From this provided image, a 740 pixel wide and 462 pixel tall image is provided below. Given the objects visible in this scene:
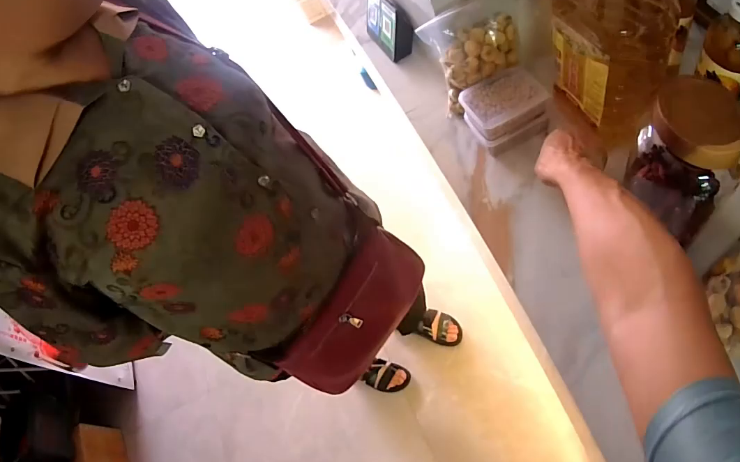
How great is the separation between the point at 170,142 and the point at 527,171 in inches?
18.79

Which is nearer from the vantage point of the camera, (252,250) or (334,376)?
(252,250)

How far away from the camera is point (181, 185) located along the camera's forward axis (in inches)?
14.30

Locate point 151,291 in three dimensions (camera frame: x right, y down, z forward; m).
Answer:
(-0.219, 0.056, 0.386)

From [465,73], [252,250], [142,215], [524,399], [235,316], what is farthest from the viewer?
[524,399]

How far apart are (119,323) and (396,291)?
39.3 centimetres

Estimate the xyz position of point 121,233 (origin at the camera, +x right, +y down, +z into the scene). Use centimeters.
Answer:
(-22.3, -0.1, 33.9)

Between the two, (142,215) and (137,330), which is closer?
(142,215)

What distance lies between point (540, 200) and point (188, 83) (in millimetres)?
465

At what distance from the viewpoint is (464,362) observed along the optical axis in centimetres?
126.1

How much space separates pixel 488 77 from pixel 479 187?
16.5 cm

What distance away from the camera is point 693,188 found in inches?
14.46

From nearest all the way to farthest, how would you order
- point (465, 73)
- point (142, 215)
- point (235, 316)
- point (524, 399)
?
point (142, 215), point (235, 316), point (465, 73), point (524, 399)

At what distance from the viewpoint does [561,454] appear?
42.29 inches

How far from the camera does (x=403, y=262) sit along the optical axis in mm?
647

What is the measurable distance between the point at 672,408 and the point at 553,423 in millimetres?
1139

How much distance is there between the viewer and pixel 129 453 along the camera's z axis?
1501 mm

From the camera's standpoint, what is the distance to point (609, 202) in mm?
326

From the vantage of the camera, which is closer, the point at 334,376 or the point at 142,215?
the point at 142,215

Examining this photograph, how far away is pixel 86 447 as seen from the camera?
127.7cm

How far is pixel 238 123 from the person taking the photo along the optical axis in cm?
39.9

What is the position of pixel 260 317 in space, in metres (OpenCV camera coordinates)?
(-0.136, 0.104, 0.510)

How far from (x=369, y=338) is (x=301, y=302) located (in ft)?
0.457
